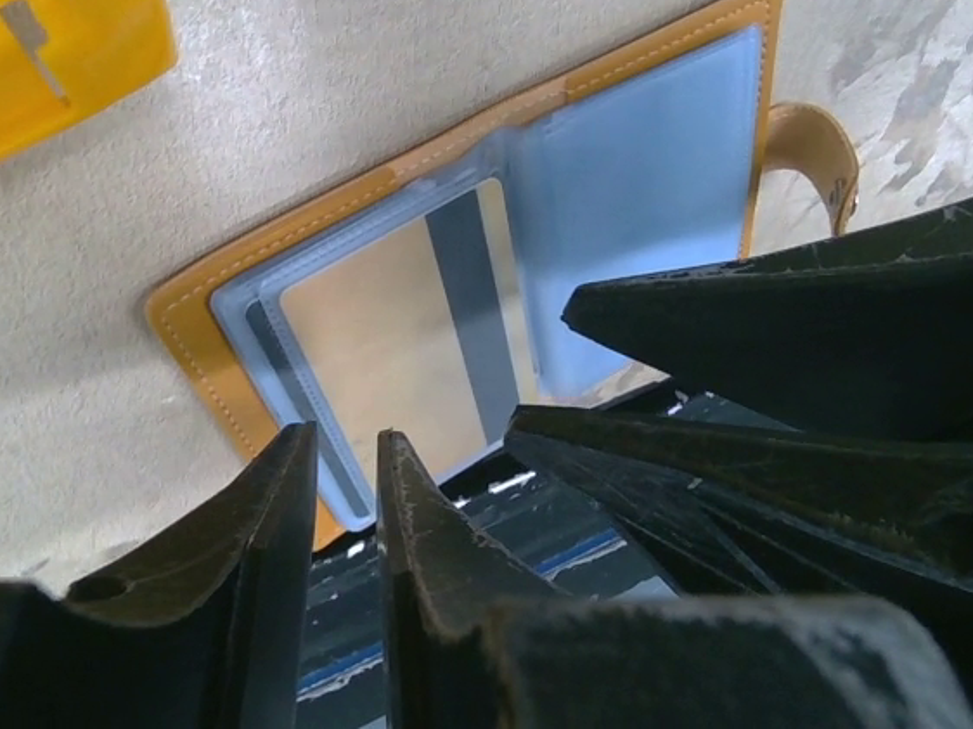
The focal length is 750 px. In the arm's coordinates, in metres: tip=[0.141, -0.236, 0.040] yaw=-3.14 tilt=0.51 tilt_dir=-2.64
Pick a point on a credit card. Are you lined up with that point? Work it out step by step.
Credit card: at (385, 331)
Spot straight below the gripper: (297, 365)
Gap right in the image ≈ 0.022 m
Gap up in the image ≈ 0.004 m
Image right, in the arm's axes = (cos(yaw), sin(yaw)) = (cos(-3.14), sin(-3.14)) = (-1.000, -0.002)
Image up, in the arm's axes = (-sin(yaw), cos(yaw)) = (0.002, -1.000)
Move = gap right * image right + gap up * image up = 0.022 * (-1.000, -0.002) + 0.004 * (0.002, -1.000) = (-0.022, -0.004) m
Target = tip + move = (0.141, -0.236) + (-0.022, -0.004) = (0.119, -0.240) m
Distance to move = sqrt((-0.022)^2 + (-0.004)^2) = 0.022 m
Lined up (within 0.02 m)? 0.022 >= 0.02, so no
